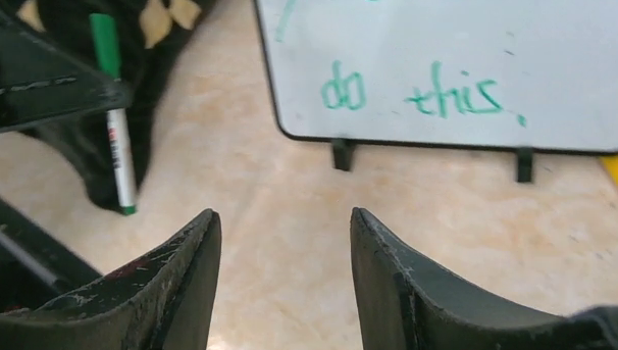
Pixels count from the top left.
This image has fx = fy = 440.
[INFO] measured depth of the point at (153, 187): 0.49 m
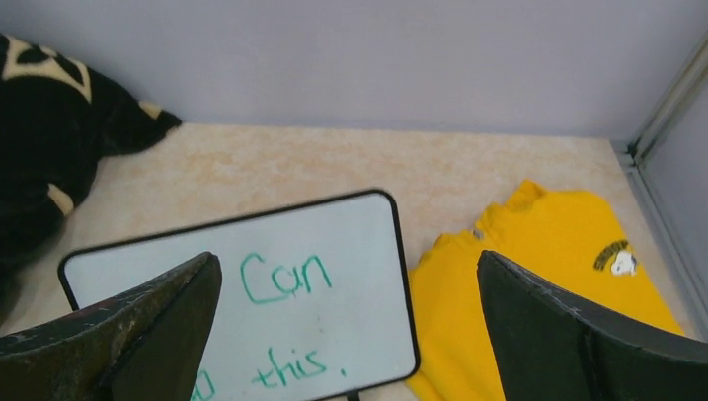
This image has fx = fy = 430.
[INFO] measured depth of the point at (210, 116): 0.75 m
